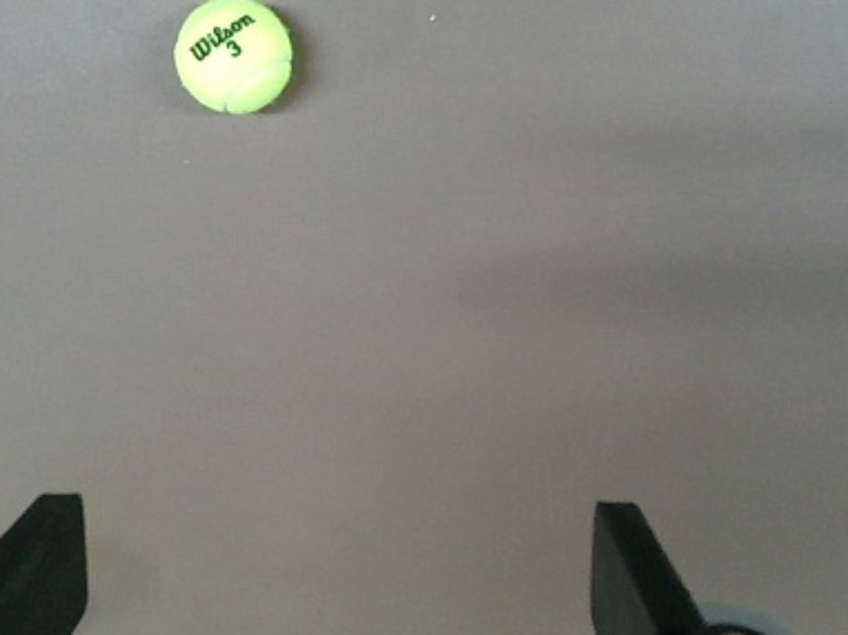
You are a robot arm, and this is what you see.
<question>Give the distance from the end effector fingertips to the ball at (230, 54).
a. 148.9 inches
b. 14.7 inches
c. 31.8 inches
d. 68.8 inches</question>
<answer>b. 14.7 inches</answer>
